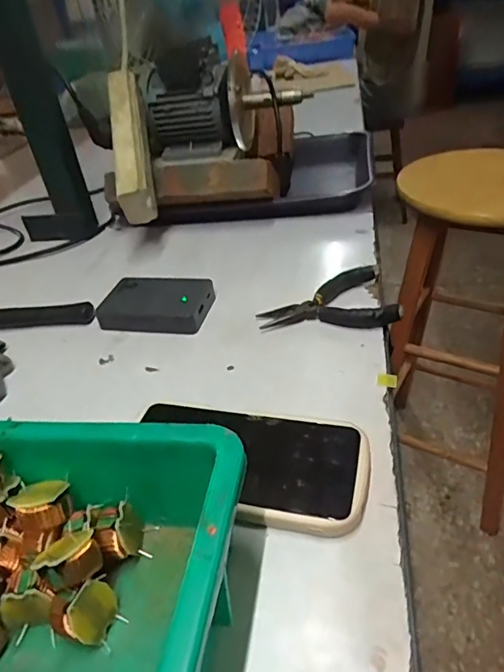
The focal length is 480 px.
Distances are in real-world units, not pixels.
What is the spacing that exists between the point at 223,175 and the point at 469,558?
35.36 inches

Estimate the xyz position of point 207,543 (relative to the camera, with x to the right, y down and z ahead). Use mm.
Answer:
(-18, 86, 199)

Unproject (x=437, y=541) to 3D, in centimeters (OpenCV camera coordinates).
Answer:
(39.2, 43.5, 101.2)

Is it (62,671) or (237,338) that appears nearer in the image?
(62,671)

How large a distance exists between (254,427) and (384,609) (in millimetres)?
135

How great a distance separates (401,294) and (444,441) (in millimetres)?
431

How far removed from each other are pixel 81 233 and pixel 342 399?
471 millimetres

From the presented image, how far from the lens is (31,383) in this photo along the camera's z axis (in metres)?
0.432

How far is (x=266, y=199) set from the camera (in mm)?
603

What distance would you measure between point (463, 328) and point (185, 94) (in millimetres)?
1281

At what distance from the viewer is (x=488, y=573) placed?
3.101 feet

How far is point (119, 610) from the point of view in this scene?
0.254 metres

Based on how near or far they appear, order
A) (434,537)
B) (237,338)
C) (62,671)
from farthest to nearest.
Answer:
(434,537)
(237,338)
(62,671)

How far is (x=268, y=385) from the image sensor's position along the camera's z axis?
390 mm

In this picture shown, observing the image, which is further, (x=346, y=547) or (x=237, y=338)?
(x=237, y=338)

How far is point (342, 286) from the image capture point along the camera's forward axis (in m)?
0.478

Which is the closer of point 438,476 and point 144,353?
point 144,353

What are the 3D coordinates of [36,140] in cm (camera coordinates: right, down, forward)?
(-26.5, -24.0, 58.8)

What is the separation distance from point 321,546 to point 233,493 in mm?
86

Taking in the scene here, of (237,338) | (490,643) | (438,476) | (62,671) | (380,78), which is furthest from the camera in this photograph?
(380,78)

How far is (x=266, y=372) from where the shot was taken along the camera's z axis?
40.2 cm

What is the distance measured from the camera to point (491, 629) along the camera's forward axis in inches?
33.67

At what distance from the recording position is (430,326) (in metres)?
1.617
